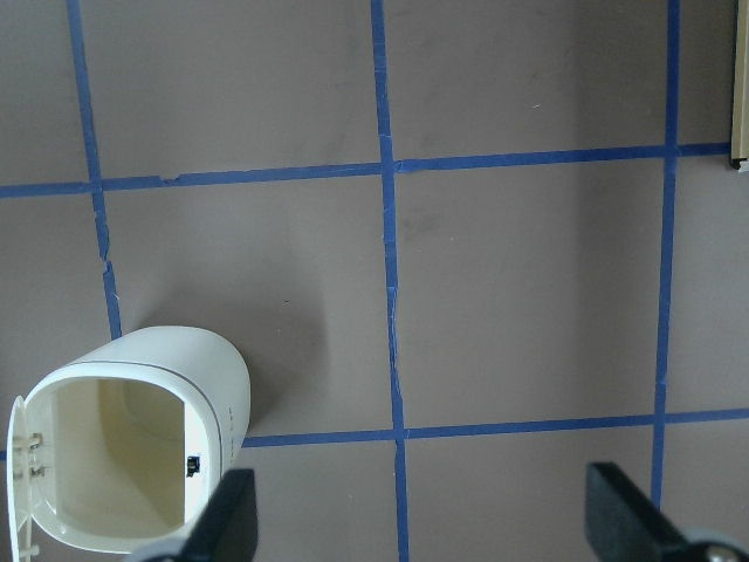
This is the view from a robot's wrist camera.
Input: What distance along the pointing axis separates the jaws from the lid at (21, 444)?
Output: Roughly 17.7 centimeters
Input: Q: lateral offset of the lid at (21, 444) from the end effector's fingertips.
Output: Left 23.8 centimeters
